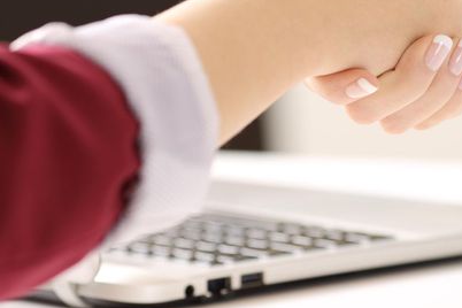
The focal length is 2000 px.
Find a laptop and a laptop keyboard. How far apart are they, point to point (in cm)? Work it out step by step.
Laptop: at (292, 241), depth ≈ 110.7 cm
Laptop keyboard: at (243, 240), depth ≈ 110.9 cm
Offset across the image ≈ 2.8 cm
Depth offset = 110.9 - 110.7 = 0.2 cm
Distance = √(offset across the image² + depth offset²) = √(2.8² + 0.2²) = 2.8 cm
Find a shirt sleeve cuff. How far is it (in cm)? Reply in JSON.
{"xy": [156, 110], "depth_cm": 85.1}
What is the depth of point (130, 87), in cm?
84.5
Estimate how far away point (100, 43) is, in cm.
85.0
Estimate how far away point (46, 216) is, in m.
0.83
